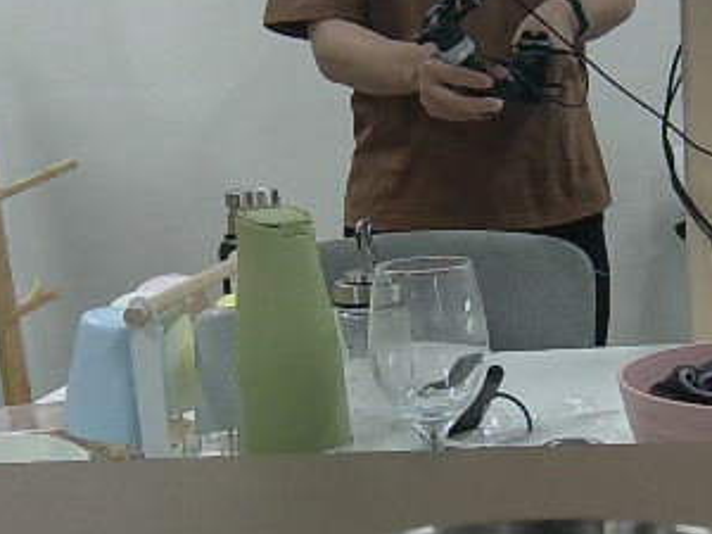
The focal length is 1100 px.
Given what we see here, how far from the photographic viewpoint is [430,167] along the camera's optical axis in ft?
5.137

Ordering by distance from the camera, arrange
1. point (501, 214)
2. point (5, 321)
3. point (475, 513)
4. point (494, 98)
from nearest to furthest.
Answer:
1. point (475, 513)
2. point (5, 321)
3. point (494, 98)
4. point (501, 214)

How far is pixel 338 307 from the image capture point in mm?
837

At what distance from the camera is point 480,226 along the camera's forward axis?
1.557 meters

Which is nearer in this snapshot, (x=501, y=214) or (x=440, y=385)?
(x=440, y=385)

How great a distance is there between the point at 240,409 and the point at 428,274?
0.144m

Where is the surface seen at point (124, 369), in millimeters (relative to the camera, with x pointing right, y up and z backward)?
(-158, -71, -777)

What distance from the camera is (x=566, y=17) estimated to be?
152.3 cm

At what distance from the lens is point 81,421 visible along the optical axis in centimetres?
79.8

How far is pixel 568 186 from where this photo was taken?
5.138 feet

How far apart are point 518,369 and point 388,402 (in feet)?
1.745

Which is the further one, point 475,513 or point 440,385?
point 440,385

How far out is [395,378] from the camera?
0.675 m

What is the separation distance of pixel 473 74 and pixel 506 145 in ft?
0.651

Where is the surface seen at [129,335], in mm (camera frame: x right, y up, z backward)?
(-153, -48, -769)

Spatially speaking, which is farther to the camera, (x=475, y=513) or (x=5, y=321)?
(x=5, y=321)

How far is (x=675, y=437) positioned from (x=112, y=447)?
0.390 m

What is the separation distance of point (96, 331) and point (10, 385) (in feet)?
1.025

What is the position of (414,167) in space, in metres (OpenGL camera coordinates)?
(0.083, 0.139, -1.571)

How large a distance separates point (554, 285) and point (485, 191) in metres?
0.289

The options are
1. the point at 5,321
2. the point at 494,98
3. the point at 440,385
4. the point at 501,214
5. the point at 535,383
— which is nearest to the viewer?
the point at 440,385

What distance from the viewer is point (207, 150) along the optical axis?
2.588 m

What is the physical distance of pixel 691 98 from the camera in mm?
1140
